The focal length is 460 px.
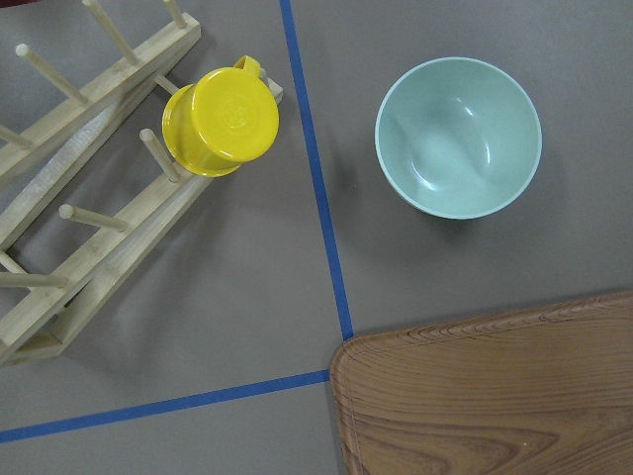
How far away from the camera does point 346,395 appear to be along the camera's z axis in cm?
39.3

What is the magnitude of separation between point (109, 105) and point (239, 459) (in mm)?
328

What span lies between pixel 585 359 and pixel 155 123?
1.446ft

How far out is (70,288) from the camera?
33.4 centimetres

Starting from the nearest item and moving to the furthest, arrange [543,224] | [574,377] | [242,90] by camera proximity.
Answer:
[242,90] → [574,377] → [543,224]

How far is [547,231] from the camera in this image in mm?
418

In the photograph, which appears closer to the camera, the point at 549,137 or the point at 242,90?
the point at 242,90

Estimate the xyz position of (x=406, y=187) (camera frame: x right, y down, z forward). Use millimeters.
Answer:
(77, -45, 396)

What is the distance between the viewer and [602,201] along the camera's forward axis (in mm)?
420

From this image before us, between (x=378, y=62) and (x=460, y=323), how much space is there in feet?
0.832

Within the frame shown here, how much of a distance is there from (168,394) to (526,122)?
1.257 feet

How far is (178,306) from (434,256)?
235 millimetres

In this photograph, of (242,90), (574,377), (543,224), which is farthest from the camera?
(543,224)

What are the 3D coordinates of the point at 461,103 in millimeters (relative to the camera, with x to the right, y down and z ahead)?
(129, -122, 411)

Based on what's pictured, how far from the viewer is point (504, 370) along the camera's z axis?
394mm

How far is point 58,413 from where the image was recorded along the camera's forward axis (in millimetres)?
403

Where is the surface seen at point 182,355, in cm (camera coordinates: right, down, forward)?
(-11.9, 10.2, 40.8)

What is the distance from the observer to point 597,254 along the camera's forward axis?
0.415 metres

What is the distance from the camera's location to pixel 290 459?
0.396 metres

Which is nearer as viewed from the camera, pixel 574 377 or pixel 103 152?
pixel 574 377

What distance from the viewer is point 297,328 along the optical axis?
0.410 m

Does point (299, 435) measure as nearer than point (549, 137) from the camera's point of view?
Yes

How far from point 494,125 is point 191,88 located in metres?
0.256
